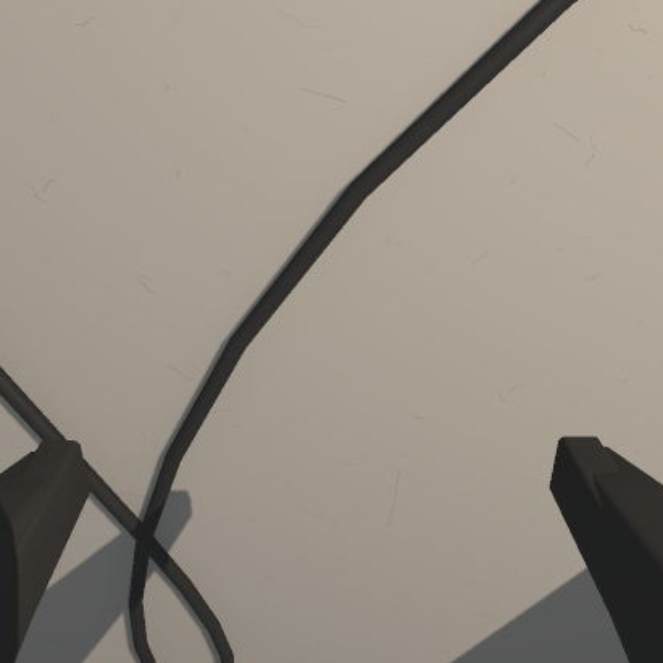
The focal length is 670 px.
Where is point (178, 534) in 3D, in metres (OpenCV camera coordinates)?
(-0.059, 0.078, 0.251)

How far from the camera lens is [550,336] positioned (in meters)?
0.211

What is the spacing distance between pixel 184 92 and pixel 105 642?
0.762 ft

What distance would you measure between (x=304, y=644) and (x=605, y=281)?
0.196m

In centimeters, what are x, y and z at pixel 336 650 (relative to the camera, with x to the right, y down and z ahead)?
(0.2, 14.0, 28.7)

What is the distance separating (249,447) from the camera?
231 millimetres

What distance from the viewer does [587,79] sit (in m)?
0.174

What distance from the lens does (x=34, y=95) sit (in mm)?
173

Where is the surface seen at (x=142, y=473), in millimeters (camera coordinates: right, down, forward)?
(-68, 51, 236)

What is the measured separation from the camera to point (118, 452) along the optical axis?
0.757ft

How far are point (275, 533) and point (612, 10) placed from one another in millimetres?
198

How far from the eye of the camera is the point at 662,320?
0.208 metres

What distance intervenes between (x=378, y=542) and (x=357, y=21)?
181mm

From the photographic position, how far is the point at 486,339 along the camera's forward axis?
21.1 centimetres

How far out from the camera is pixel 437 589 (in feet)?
0.880

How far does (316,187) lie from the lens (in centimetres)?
18.6
